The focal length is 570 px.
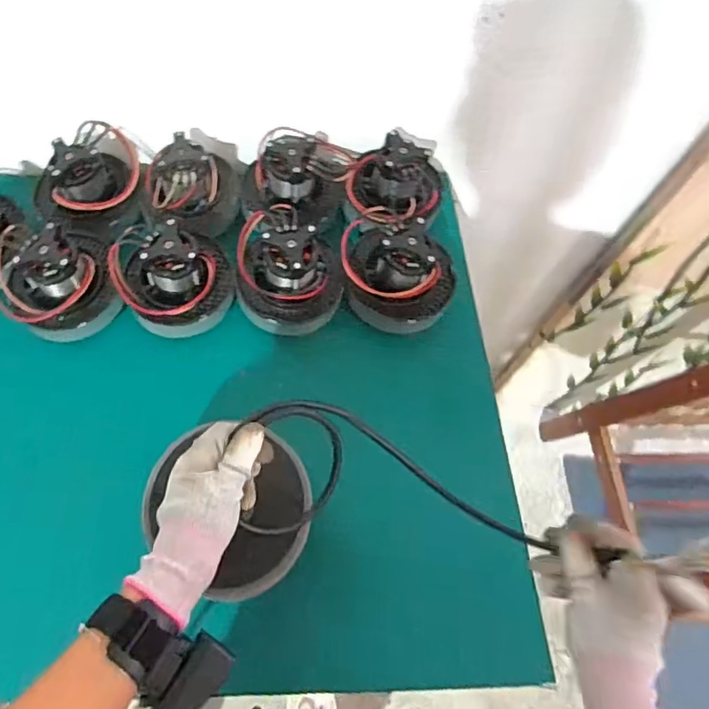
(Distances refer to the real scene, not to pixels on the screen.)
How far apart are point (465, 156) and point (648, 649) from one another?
60.2 cm

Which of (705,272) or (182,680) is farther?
(705,272)

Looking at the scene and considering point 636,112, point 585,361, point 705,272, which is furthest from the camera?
point 585,361

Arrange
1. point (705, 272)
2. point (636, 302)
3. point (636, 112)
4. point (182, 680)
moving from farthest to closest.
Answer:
point (636, 302) → point (705, 272) → point (636, 112) → point (182, 680)

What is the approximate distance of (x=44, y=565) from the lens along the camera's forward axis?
1102 mm

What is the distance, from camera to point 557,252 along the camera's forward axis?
1.01 meters

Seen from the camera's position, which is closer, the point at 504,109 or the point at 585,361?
the point at 504,109

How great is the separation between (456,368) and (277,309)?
0.724 ft

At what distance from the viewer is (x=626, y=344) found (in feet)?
4.01

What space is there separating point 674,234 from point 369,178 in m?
0.51

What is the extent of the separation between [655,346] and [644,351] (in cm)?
2.8

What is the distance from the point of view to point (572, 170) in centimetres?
82.6

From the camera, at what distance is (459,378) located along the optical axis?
27.02 inches

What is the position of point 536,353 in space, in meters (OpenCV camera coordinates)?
(0.393, -0.016, 1.335)

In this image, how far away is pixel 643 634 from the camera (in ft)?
1.41

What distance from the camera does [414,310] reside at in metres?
0.71

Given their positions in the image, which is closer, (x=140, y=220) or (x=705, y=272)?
(x=140, y=220)

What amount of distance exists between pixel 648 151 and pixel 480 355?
0.43m

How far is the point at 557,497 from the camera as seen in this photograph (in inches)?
58.34

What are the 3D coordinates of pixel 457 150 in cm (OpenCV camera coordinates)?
(13.8, -29.0, 78.5)

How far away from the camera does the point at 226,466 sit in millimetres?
412

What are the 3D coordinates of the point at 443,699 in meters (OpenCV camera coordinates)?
(0.164, 0.673, 1.255)

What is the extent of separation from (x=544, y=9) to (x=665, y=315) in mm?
690
